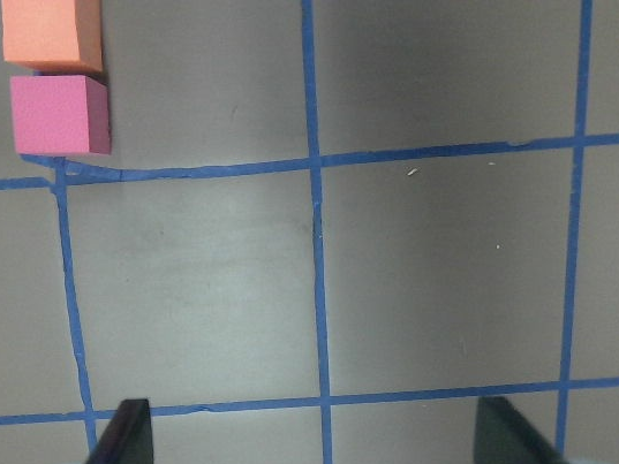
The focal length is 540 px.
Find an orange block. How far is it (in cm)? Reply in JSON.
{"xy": [51, 35], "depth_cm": 41.4}
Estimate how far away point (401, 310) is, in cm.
52.4
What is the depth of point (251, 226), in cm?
50.6
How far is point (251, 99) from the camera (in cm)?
48.0
